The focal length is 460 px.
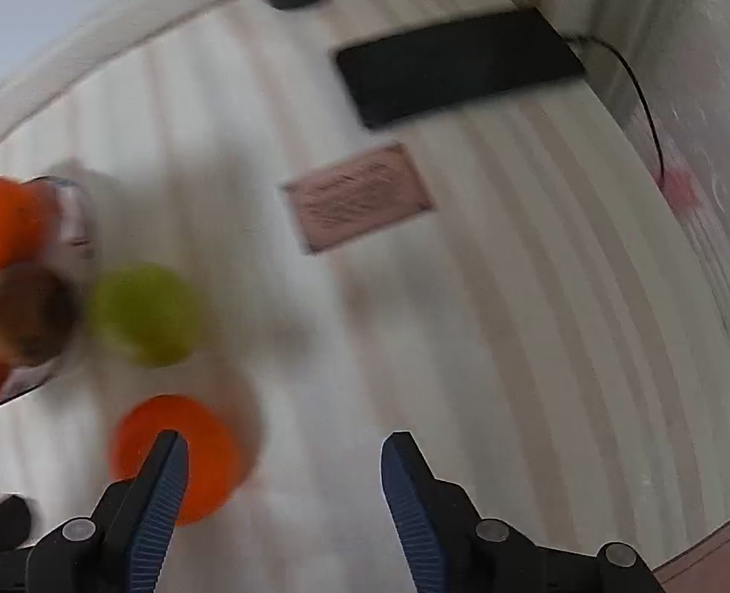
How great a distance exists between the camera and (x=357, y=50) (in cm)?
26.8

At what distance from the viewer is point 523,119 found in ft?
0.821

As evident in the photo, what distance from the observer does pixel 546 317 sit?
220 millimetres

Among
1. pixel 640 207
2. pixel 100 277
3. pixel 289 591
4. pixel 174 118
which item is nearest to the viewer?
pixel 289 591

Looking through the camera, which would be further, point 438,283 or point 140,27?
point 140,27

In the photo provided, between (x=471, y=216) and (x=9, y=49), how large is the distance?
1.258 feet

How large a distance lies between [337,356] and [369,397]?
26mm

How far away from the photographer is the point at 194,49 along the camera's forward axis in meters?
0.300

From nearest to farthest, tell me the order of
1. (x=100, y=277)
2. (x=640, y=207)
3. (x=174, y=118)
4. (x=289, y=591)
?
(x=289, y=591) → (x=640, y=207) → (x=100, y=277) → (x=174, y=118)

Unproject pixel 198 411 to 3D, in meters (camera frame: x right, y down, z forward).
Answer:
(-0.075, 0.053, 0.194)

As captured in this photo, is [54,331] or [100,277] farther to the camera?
[100,277]

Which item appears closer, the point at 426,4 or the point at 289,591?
the point at 289,591

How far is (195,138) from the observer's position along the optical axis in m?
0.275

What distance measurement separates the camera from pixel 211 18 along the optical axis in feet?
1.014

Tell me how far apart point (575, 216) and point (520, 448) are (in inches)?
4.94

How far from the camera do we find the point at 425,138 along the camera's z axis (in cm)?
25.4

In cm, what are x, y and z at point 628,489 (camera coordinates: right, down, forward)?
(14.0, 9.3, 19.2)

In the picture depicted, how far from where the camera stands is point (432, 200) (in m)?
0.243

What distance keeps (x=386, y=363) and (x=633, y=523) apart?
16.0 centimetres

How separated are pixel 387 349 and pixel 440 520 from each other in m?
0.154

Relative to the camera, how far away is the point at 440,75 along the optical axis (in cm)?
25.7

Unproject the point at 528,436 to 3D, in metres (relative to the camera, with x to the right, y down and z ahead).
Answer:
(0.082, 0.066, 0.206)

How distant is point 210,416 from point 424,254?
0.437ft
